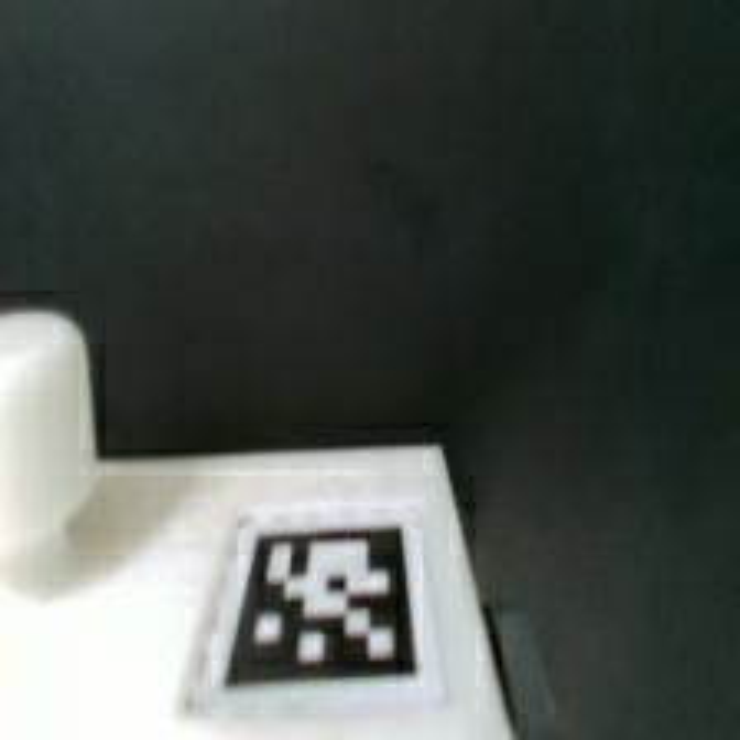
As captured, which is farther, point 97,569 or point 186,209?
point 186,209

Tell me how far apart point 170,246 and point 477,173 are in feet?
0.179

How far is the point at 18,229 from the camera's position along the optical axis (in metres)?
0.091

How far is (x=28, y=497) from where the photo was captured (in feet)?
0.203

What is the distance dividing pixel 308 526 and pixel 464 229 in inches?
1.64

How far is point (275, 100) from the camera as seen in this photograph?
0.292ft

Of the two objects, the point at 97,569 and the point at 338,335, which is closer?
the point at 97,569

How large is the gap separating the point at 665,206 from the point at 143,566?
0.091 metres

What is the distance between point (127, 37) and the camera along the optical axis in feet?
0.286

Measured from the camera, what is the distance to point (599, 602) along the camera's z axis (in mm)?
104

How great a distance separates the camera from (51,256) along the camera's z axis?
0.301ft

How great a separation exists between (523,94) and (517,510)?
0.043m

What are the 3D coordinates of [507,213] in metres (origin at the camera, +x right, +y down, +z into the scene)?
(0.023, -0.015, 0.093)

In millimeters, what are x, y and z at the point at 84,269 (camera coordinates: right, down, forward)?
(-51, -9, 92)

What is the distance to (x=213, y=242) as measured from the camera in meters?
0.092

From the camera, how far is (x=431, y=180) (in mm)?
91

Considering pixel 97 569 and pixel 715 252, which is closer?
pixel 97 569

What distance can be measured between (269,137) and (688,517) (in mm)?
89

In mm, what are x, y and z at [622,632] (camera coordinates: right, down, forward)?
(50, 30, 105)

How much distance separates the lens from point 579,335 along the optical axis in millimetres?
96

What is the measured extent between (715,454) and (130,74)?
4.46 inches
